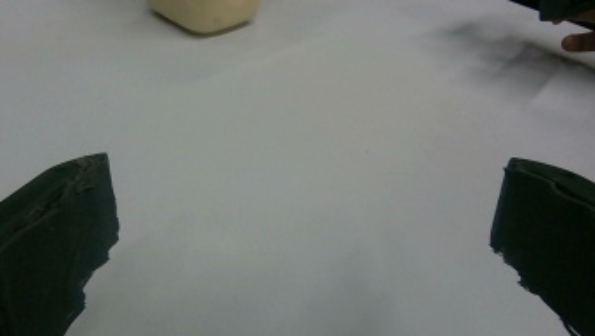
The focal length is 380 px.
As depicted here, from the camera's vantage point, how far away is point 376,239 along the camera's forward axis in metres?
0.193

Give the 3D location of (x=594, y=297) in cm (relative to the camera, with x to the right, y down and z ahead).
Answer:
(5.0, 2.2, 6.9)

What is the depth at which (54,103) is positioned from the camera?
0.704 ft

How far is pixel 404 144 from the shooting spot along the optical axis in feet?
0.842

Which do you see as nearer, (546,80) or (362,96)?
(362,96)

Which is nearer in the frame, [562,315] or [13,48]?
[562,315]

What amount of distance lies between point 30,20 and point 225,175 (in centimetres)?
22.0

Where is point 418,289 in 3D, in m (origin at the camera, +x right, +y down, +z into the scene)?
(0.054, 0.054, 0.178)

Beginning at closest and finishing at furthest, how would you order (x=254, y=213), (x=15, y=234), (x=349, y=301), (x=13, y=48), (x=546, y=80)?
(x=15, y=234)
(x=349, y=301)
(x=254, y=213)
(x=13, y=48)
(x=546, y=80)

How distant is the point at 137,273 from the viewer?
15.3 cm

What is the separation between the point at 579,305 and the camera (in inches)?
2.83

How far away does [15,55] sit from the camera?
0.240 meters

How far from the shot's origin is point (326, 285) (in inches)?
6.65

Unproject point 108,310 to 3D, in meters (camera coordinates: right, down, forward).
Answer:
(-0.071, 0.054, 0.140)

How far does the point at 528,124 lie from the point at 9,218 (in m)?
0.338

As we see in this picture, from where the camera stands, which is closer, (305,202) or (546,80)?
(305,202)

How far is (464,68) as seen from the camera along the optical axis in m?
0.362

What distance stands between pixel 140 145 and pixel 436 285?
6.48 inches

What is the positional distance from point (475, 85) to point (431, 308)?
23.3cm

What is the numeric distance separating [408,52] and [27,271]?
0.360m

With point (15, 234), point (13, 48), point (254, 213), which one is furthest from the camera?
point (13, 48)

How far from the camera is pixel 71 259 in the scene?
72 mm

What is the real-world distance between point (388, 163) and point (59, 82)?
0.213m
